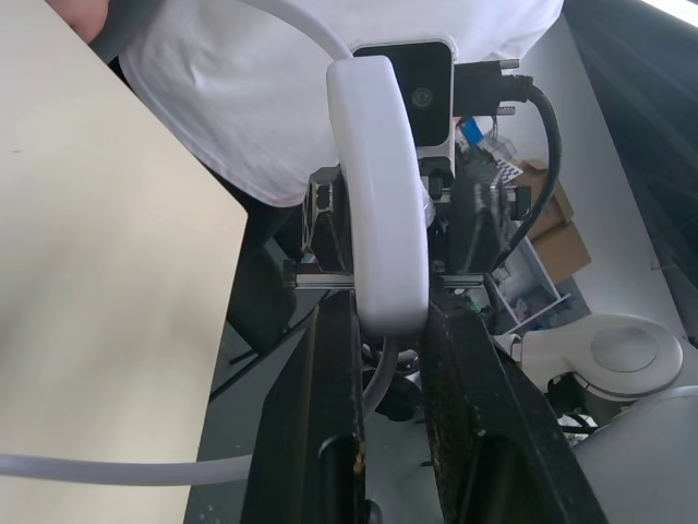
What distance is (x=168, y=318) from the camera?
36.1cm

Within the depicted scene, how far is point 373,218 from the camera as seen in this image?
0.267ft

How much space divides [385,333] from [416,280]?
1.3 centimetres

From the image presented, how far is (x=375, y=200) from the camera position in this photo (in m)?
0.082

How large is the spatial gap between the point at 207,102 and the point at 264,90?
79 millimetres

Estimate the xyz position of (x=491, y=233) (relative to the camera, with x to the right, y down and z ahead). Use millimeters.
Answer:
(46, -10, 138)

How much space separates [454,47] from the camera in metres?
0.167

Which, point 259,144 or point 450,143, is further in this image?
point 259,144

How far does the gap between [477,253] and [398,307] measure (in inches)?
2.62

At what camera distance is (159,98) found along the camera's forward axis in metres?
0.591

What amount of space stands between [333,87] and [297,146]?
59.4cm

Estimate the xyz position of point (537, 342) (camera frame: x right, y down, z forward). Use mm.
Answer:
(149, 62, 339)

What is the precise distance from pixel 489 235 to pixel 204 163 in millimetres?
604

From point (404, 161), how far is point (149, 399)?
0.941 feet

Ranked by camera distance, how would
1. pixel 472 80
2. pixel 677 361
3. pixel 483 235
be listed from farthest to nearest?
pixel 677 361 > pixel 472 80 > pixel 483 235

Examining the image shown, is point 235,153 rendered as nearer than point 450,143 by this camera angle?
No

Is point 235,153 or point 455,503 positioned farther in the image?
point 235,153

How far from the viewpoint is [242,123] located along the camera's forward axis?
0.620m

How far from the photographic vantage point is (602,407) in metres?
0.299

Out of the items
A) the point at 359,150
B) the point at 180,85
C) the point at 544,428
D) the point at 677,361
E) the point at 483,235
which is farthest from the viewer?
the point at 180,85

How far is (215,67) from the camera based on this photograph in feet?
1.838

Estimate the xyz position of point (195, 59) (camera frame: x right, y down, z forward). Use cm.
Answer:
(-19.9, -26.5, 55.3)

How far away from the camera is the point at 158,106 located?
23.52 inches
